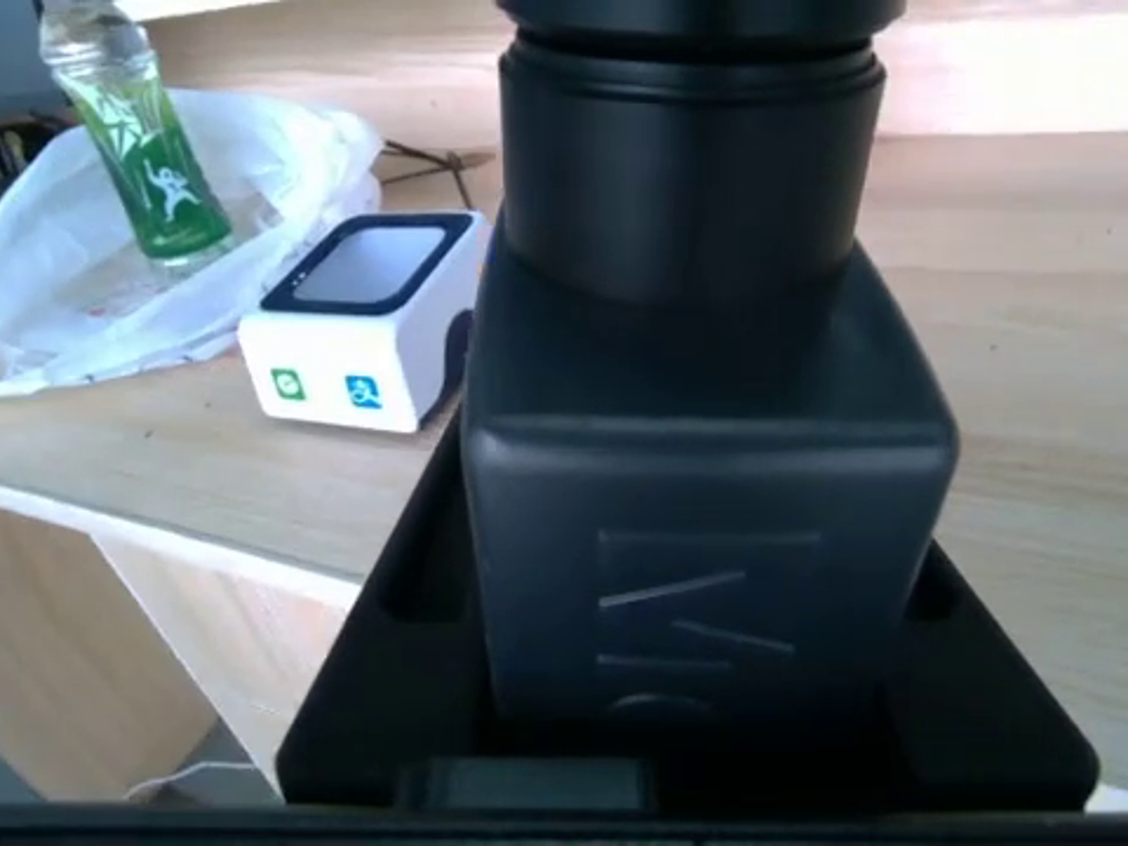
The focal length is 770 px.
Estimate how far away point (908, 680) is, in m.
0.074
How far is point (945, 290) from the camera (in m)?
0.394
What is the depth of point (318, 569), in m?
0.306
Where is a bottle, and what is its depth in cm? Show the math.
Location: (97, 48)
Opposite edges: (99, 148), (172, 110)
Apparent size = √((172 - 99)² + (148 - 110)²) = 82 px
Physical size ≈ 5.8 cm
Distance = focal length × physical size / apparent size = 770 × 5.8 / 82 = 54.5 cm
